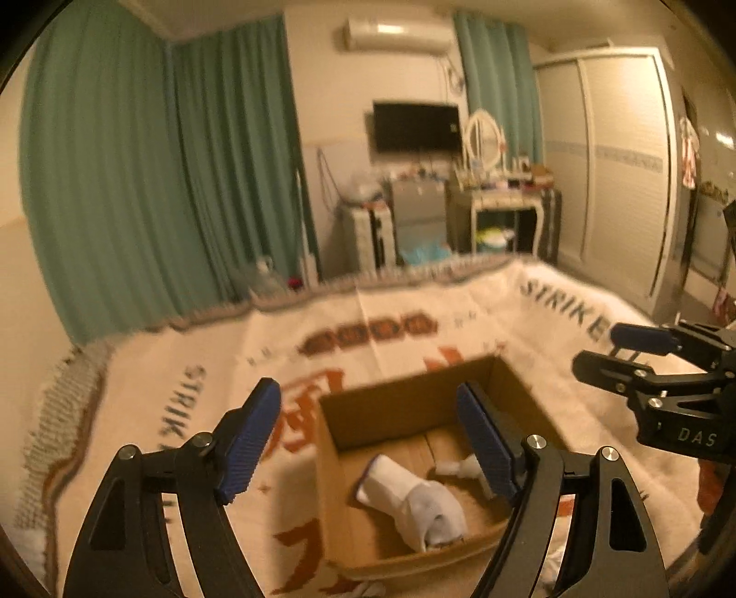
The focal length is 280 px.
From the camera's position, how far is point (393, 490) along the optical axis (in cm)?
24.0

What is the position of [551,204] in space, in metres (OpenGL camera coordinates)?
(1.584, 0.885, -1.905)

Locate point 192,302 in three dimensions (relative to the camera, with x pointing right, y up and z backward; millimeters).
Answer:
(-1120, 46, -1602)

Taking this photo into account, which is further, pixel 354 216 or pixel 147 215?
pixel 354 216

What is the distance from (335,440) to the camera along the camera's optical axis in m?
0.321

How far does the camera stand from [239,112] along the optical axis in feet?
5.209

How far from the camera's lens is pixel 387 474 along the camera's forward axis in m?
0.255

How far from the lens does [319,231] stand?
6.943ft

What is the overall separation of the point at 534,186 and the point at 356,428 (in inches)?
91.95

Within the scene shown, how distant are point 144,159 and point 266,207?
3.381ft

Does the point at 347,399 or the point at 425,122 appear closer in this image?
the point at 347,399

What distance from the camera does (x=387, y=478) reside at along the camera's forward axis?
25.1cm

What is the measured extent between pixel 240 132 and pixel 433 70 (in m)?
1.607

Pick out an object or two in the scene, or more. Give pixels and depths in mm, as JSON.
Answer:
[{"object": "glove", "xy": [414, 501], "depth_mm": 218}]

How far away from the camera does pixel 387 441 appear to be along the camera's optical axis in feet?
1.112

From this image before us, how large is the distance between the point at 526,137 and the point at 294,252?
7.729 feet

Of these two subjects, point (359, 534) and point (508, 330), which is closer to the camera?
point (359, 534)

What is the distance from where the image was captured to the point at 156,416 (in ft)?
1.128
